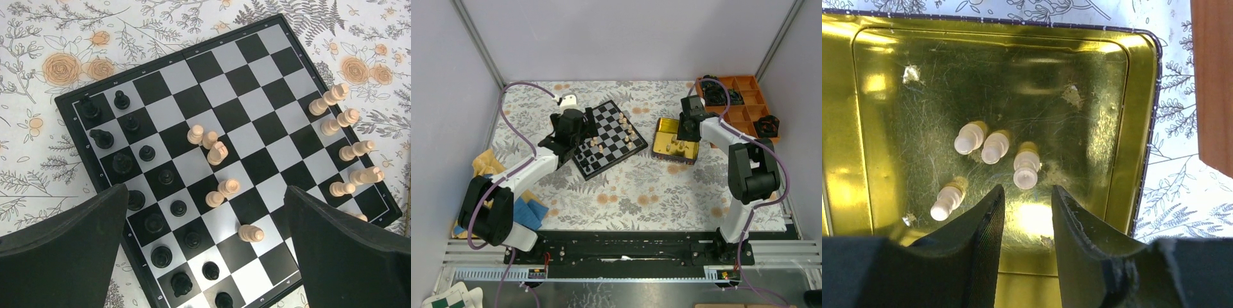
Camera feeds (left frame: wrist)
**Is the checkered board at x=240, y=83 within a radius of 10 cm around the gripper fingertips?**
no

